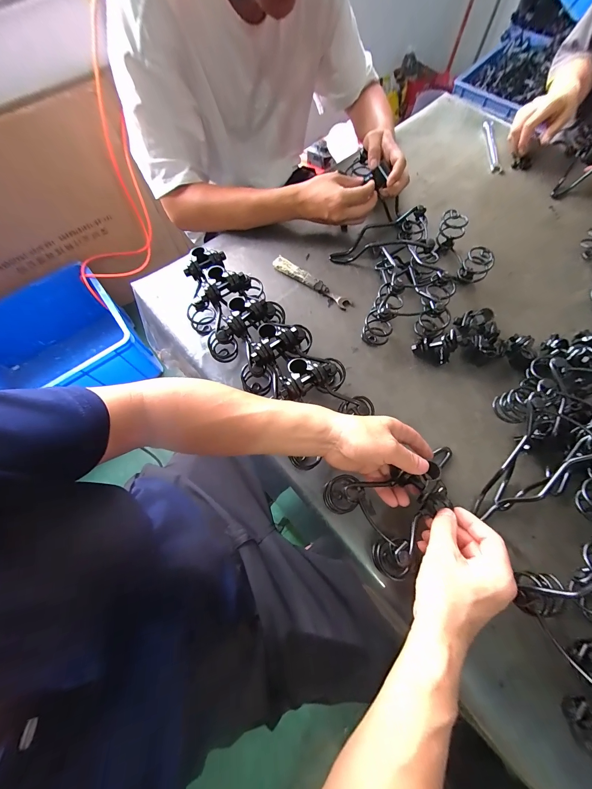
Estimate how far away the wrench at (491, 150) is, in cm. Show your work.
Opposite edges: (485, 120), (497, 173)
Physical size across the view ≈ 12.2 cm
Size in pixels = √((497 - 485)² + (173 - 120)²) = 54 px
Focal length ≈ 290 px
Depth = focal length × physical size / size in pixels = 290 × 12.2 / 54 = 65.5 cm
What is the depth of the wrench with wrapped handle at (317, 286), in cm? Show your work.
Opposite edges: (274, 260), (349, 306)
Physical size across the view ≈ 15.9 cm
Size in pixels = √((349 - 274)² + (306 - 260)²) = 88 px
Depth = focal length × physical size / size in pixels = 290 × 15.9 / 88 = 52.4 cm
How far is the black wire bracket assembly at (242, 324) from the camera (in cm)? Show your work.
Opposite edges: (210, 352), (277, 303)
Physical size across the view ≈ 12.7 cm
Size in pixels = √((277 - 210)² + (352 - 303)²) = 83 px
Depth = focal length × physical size / size in pixels = 290 × 12.7 / 83 = 44.4 cm
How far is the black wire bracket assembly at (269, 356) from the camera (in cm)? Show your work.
Opposite edges: (276, 324), (276, 396)
Physical size across the view ≈ 10.5 cm
Size in pixels = 396 - 324 = 72 px
Depth = focal length × physical size / size in pixels = 290 × 10.5 / 72 = 42.3 cm
